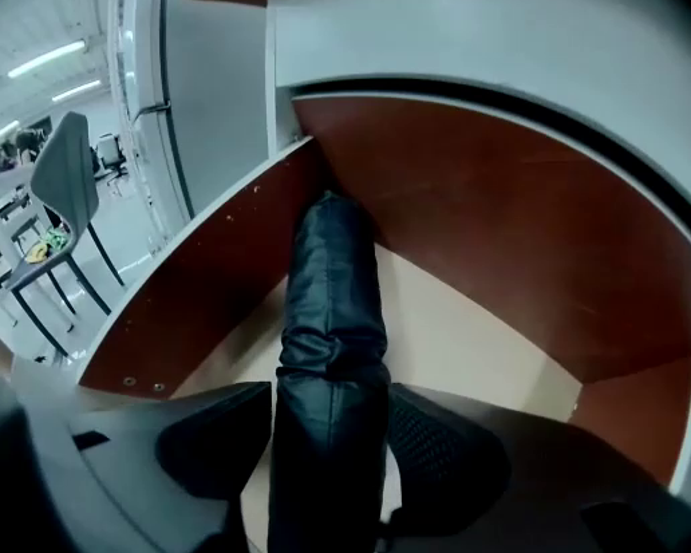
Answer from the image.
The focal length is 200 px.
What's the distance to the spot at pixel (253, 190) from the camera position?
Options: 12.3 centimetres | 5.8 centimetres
12.3 centimetres
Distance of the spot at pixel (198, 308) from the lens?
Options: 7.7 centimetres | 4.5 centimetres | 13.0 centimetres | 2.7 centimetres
13.0 centimetres
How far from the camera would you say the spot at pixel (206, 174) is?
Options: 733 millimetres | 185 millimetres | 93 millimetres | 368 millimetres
368 millimetres
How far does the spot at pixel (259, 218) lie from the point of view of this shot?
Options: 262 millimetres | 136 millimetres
136 millimetres
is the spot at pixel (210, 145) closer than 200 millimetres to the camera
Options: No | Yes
No
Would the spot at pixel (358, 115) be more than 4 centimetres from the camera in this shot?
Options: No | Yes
Yes
